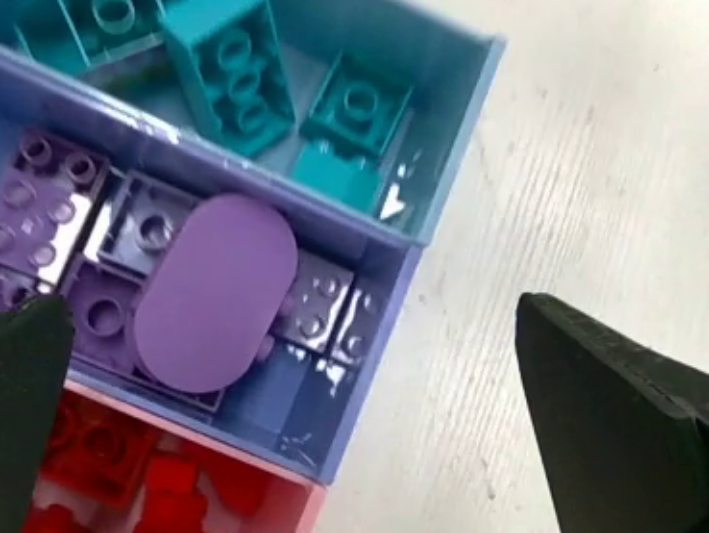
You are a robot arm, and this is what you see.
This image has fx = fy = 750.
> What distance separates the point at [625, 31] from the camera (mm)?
339
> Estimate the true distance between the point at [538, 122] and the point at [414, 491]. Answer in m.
0.161
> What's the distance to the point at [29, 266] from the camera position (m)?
0.245
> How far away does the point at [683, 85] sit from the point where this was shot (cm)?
34.3
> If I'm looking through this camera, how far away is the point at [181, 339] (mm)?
223
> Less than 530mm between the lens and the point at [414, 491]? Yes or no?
Yes.
